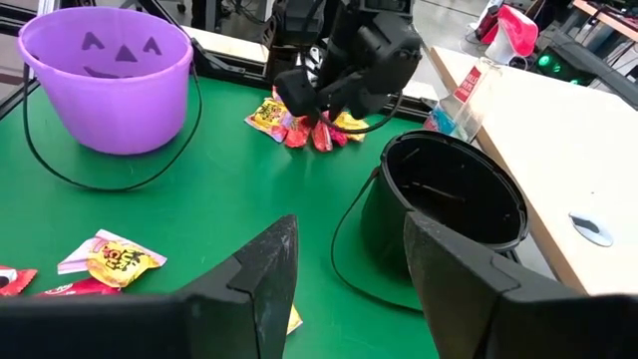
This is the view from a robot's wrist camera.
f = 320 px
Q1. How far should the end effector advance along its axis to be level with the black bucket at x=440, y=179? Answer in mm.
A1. 336

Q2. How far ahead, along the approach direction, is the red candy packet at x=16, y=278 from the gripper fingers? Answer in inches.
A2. 5.8

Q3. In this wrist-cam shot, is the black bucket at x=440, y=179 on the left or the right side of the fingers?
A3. right

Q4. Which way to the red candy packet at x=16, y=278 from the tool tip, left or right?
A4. left

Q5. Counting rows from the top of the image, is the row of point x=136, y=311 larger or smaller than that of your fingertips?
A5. larger

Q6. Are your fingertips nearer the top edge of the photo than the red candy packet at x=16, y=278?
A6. yes

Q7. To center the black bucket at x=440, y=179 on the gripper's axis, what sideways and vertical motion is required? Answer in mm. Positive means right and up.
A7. [162, -108]

